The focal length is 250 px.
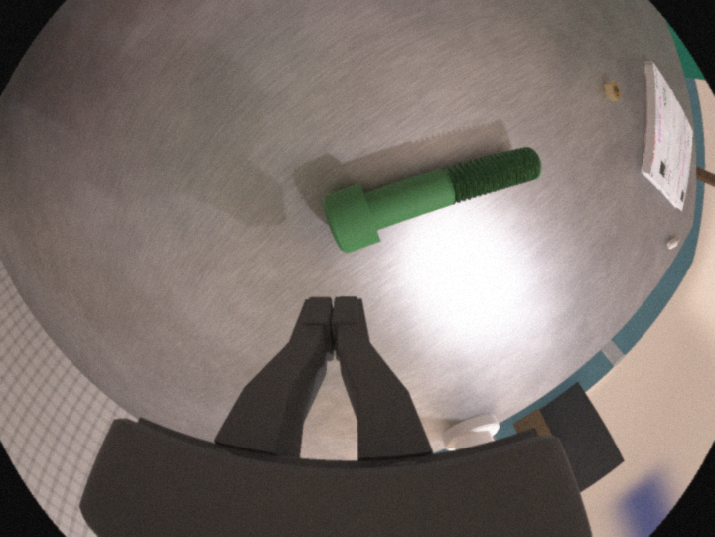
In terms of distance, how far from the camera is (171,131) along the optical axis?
0.333ft

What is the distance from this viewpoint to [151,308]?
161mm

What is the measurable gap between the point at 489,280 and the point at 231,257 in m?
0.179

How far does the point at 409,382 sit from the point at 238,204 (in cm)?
20.7

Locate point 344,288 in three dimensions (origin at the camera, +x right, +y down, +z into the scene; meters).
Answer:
(-0.009, 0.013, 0.159)

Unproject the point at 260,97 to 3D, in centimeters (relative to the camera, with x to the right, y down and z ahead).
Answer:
(-5.1, -8.9, 10.1)

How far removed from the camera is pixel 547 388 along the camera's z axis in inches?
10.69

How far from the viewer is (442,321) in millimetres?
178

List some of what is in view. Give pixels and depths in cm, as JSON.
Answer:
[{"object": "bolt", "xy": [422, 195], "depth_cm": 10.7}]

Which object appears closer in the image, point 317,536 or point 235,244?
point 317,536

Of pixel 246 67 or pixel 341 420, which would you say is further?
pixel 341 420

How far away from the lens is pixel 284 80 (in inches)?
3.83

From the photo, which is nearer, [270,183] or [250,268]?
[270,183]

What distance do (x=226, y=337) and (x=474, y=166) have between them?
209 mm

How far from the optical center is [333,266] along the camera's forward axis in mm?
151

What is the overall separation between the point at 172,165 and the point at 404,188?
13.8 centimetres

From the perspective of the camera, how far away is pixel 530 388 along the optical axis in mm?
259

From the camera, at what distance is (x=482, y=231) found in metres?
0.144
